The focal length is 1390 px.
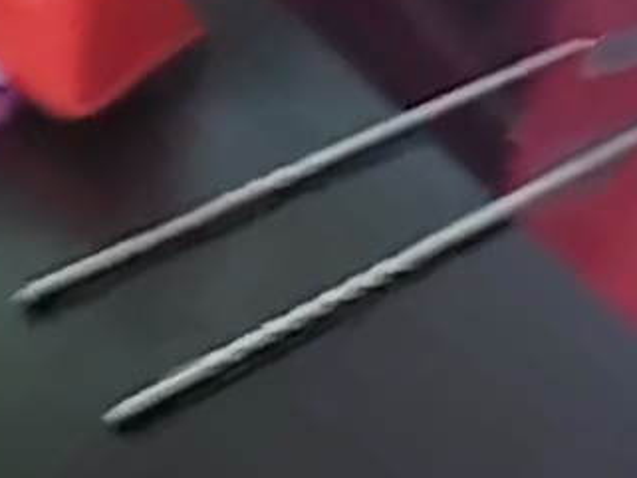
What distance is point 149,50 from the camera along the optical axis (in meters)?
0.439

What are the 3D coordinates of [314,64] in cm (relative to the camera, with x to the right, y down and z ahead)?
(-0.1, -6.1, 48.0)

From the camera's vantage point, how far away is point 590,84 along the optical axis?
29.18 inches

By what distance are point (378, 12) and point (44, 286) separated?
42.5cm

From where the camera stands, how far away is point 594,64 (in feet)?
2.426

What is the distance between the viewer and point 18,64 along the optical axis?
448 millimetres

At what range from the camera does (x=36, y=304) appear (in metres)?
0.407

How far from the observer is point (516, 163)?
2.438ft

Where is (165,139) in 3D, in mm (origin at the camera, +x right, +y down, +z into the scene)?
(-52, -34, 476)

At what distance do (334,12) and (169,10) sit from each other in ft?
1.221

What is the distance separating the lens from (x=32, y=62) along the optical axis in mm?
439

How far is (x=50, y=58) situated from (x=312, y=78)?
95mm

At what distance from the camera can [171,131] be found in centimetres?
47.6

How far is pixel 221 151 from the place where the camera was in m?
0.483

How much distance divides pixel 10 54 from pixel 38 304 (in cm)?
9.2

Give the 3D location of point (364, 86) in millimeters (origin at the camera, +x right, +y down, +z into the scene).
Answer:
(16, -53, 483)

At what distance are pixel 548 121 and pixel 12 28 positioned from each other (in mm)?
374

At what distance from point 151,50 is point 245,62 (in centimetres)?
4.6
